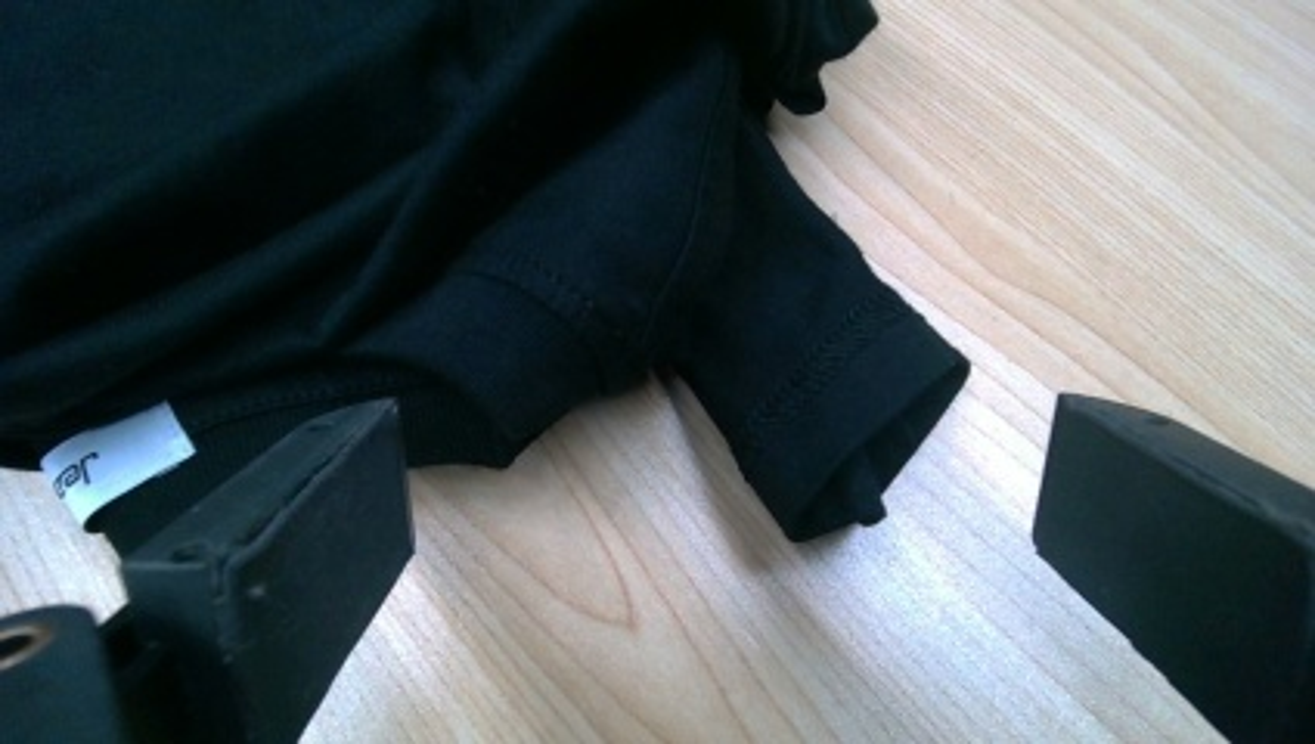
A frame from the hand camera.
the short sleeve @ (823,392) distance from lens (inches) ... 4.9
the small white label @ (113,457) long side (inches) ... 0.9
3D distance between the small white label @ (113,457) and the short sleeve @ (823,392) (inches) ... 4.9
